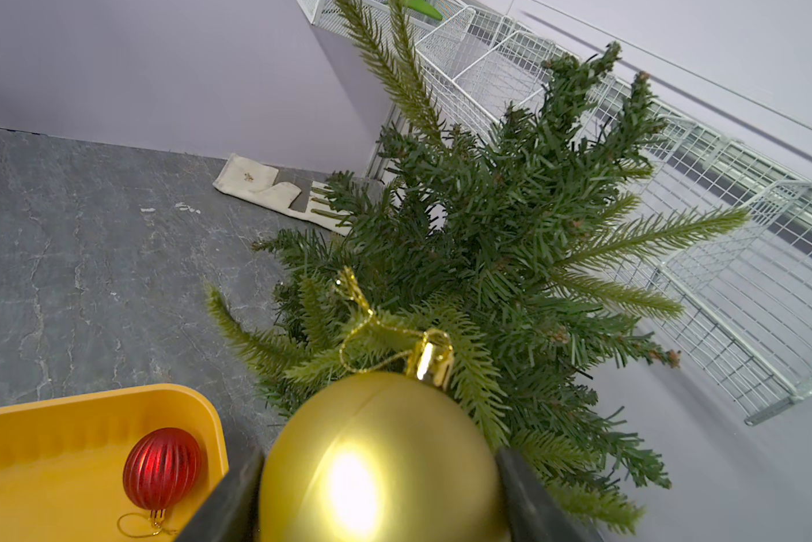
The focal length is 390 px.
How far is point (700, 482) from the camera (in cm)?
40.6
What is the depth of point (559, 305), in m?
0.207
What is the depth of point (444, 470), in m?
0.072
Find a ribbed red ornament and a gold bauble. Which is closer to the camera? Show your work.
Ribbed red ornament: at (164, 459), depth ≈ 30.8 cm
Gold bauble: at (383, 522), depth ≈ 6.6 cm
Depths: 6.6 < 30.8
Closer: gold bauble
